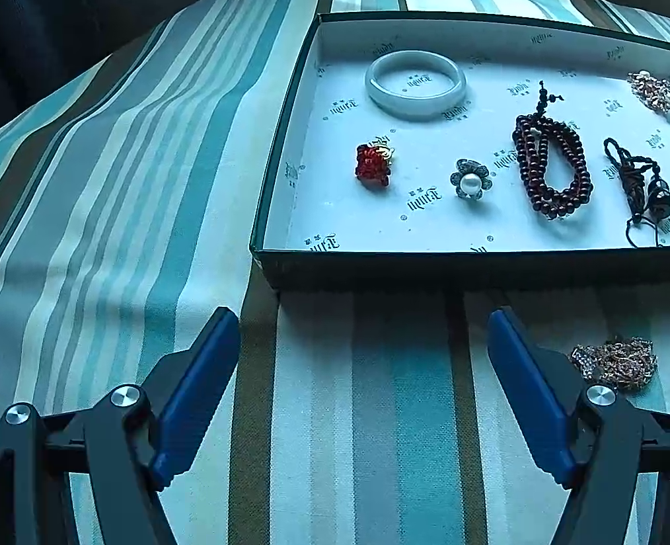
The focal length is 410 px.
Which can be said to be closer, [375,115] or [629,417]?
[629,417]

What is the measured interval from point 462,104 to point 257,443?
23.1 cm

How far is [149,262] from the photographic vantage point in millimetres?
205

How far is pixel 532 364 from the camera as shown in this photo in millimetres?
88

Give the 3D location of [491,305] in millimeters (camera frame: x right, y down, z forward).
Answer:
(70, 16, 174)

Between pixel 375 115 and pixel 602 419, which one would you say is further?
pixel 375 115

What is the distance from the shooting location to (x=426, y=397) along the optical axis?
0.520 feet

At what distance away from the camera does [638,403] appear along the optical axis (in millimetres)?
139

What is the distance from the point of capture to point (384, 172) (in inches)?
8.20

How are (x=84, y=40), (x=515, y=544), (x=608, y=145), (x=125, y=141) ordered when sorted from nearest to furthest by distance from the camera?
1. (x=515, y=544)
2. (x=608, y=145)
3. (x=125, y=141)
4. (x=84, y=40)

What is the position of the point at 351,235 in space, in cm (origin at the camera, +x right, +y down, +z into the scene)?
(0.8, -1.8, 20.0)

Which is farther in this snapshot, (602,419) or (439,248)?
(439,248)

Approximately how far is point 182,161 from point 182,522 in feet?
0.679

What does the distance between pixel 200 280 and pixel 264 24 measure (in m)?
0.313

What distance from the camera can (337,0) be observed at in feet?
1.255

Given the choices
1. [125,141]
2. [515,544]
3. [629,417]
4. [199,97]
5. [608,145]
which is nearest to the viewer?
[629,417]

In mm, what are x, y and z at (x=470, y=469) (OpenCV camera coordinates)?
(51, 80, 141)

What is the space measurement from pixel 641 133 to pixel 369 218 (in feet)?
0.688

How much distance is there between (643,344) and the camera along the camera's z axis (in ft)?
0.490

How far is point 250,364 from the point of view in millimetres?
173

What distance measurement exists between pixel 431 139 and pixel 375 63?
0.255 ft

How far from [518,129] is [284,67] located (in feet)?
0.659

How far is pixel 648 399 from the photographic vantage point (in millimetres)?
139
